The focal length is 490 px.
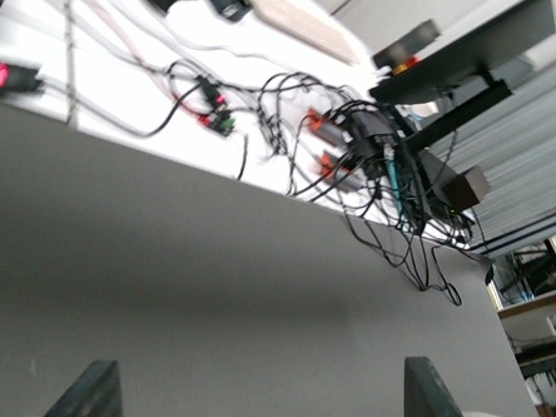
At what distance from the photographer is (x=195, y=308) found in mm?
527

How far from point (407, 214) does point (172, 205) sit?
0.63 m

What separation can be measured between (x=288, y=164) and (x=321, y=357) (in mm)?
324

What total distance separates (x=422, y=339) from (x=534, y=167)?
173.6cm

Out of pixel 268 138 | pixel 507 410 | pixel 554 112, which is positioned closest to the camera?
pixel 268 138

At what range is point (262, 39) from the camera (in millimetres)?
960

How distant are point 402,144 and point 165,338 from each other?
2.342 ft

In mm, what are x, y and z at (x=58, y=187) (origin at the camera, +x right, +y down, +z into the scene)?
(-209, -20, 469)

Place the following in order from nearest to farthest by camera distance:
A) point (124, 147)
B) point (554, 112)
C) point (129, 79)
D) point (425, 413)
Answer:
point (425, 413)
point (124, 147)
point (129, 79)
point (554, 112)

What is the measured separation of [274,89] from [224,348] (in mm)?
525

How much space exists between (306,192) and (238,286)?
276mm

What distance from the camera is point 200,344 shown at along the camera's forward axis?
0.51m

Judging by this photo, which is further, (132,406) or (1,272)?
(132,406)

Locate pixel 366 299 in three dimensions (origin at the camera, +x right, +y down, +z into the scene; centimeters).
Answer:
(14.6, 15.1, 79.8)

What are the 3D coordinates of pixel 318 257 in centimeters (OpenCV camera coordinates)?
(6.3, 7.5, 74.9)

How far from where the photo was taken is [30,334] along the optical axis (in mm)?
391

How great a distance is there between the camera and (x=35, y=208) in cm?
44.3

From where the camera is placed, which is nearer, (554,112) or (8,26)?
(8,26)

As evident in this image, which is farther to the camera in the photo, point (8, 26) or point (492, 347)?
point (492, 347)

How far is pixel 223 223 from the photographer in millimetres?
622

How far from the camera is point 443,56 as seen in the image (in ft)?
2.55

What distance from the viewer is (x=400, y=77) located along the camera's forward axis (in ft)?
2.62

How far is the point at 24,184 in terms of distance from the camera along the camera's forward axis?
0.45 meters
